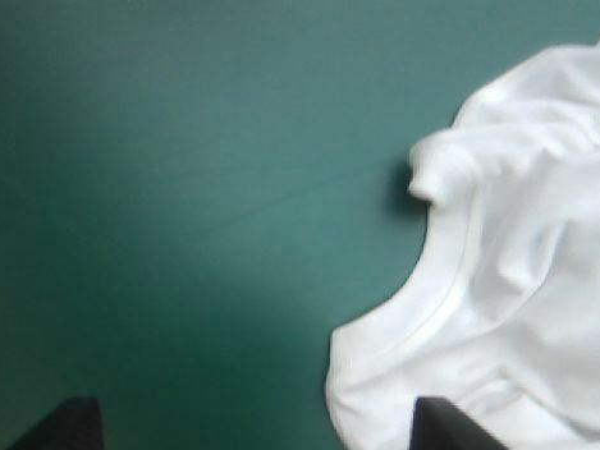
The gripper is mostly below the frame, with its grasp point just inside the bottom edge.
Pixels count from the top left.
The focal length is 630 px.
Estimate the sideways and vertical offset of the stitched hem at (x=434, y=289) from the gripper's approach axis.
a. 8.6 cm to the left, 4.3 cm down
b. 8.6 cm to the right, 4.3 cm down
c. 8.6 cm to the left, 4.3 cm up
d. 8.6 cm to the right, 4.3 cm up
b. 8.6 cm to the right, 4.3 cm down
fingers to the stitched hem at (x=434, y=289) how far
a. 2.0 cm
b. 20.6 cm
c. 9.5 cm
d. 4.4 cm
b. 20.6 cm
